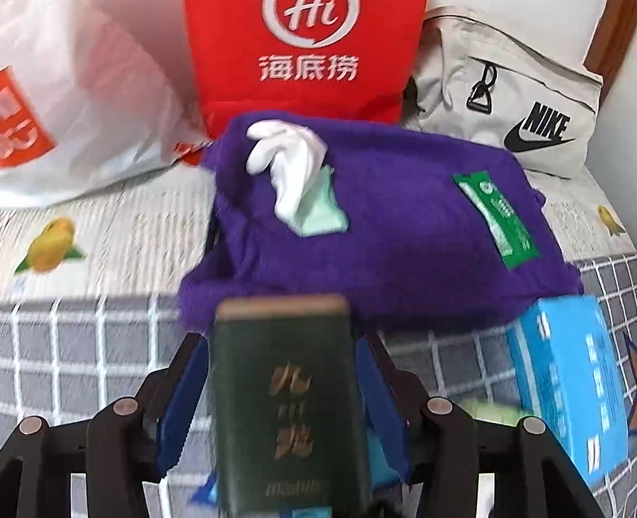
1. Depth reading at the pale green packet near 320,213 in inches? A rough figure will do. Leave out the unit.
11
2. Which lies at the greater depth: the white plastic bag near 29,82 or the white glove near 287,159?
white glove
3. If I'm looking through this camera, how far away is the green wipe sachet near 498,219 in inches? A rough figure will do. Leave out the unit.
13
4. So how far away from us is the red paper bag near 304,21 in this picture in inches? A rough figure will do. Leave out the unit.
10
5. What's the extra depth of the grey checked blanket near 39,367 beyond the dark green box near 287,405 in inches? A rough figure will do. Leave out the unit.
1
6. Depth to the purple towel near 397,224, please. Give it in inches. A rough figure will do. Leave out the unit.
12
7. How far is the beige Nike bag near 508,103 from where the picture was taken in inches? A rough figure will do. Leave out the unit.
13
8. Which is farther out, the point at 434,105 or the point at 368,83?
point at 434,105
